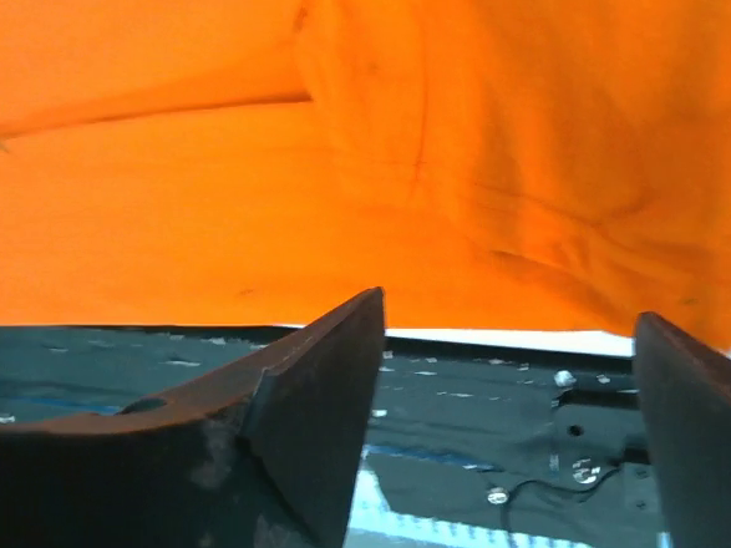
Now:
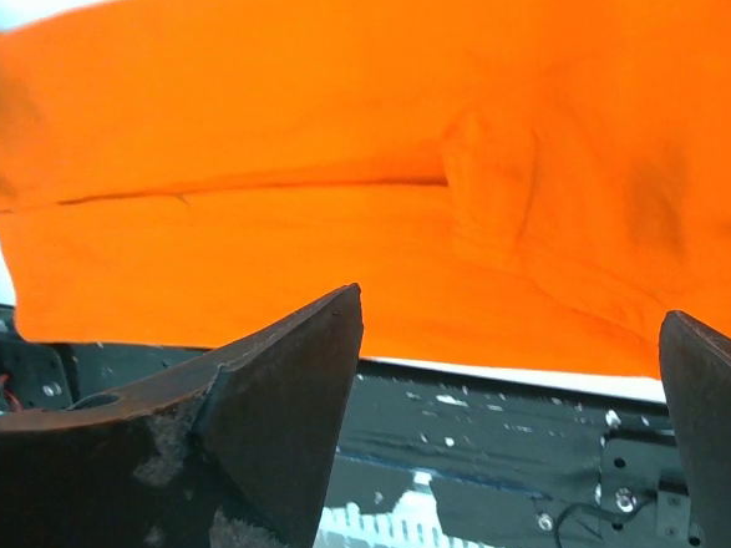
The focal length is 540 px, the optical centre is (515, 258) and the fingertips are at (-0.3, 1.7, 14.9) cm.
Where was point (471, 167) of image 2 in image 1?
[338, 72]
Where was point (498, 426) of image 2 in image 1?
[433, 393]
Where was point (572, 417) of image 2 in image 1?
[517, 380]
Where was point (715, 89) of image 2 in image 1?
out of view
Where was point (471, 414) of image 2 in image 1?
[399, 381]
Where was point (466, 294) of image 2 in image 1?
[367, 241]
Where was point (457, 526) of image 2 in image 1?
[404, 502]
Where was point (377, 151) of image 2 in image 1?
[222, 60]
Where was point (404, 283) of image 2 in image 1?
[291, 232]
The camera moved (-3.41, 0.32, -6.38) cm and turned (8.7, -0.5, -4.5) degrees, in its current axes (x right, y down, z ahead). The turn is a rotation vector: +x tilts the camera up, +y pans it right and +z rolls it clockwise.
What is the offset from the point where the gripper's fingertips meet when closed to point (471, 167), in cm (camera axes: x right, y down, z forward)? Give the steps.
Match in image 1: (338, 72)
Lens distortion: small
Without the rotation = (338, 72) rotated by (-8.7, 0.5, 4.5) degrees = (362, 148)
Parallax in x = 362 - 471 = -109 px
Pixels from centre = 362 - 515 = -153 px
Depth = (focal length · move right - pixels from centre · move ahead) / parallax = (540 · (-3.41) - (-153) · (-6.38)) / (-109) = (-1841.4 - 976.14) / (-109) = -2817.54 / (-109) = 25.8 cm
Right of the camera = (x - centre x) · depth / focal length = (471 - 515) · 25.8 / 540 = -2.1 cm
Down from the camera = (y - centre y) · depth / focal length = (167 - 258) · 25.8 / 540 = -4.3 cm
From the fingertips = (right, down, depth) - fingertips = (-2.1, -4.3, 25.8) - (-0.3, 1.7, 14.9) = (-1.8, -6.0, 10.9) cm
Between the fingers? no
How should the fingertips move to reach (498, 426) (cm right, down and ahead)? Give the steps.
Match in image 1: (433, 393)
Lens distortion: small
Without the rotation = (433, 393) rotated by (-8.7, 0.5, 4.5) degrees = (420, 477)
Parallax in x = 420 - 498 = -78 px
Pixels from centre = 420 - 515 = -95 px
Depth = (focal length · move right - pixels from centre · move ahead) / parallax = (540 · (-3.41) - (-95) · (-6.38)) / (-78) = (-1841.4 - 606.1) / (-78) = -2447.5 / (-78) = 31.4 cm
Right of the camera = (x - centre x) · depth / focal length = (498 - 515) · 31.4 / 540 = -1.0 cm
Down from the camera = (y - centre y) · depth / focal length = (426 - 258) · 31.4 / 540 = 9.8 cm
From the fingertips = (right, down, depth) - fingertips = (-1.0, 9.8, 31.4) - (-0.3, 1.7, 14.9) = (-0.7, 8.1, 16.5) cm
Between the fingers? no
